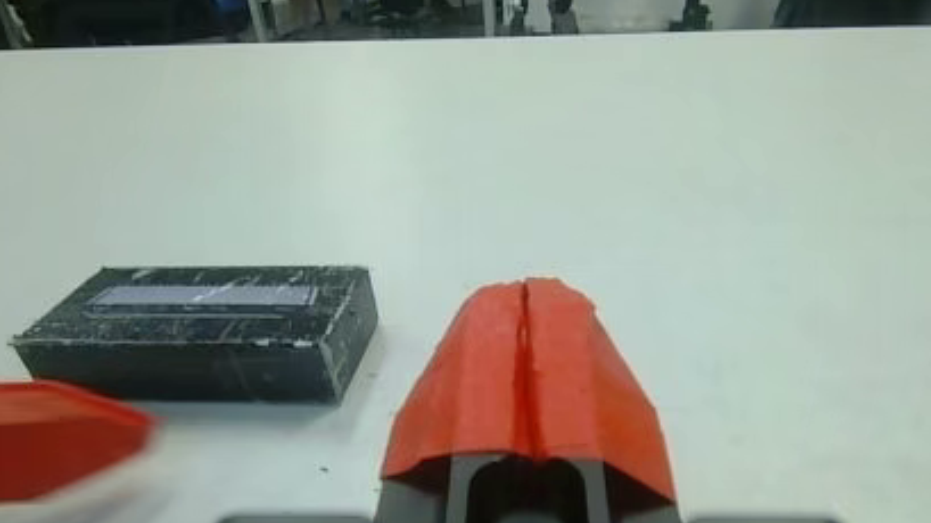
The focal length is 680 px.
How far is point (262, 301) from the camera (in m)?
0.245
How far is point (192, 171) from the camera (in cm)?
41.7
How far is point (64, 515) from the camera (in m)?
0.197
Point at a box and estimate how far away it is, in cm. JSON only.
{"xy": [155, 333], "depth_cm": 23.0}
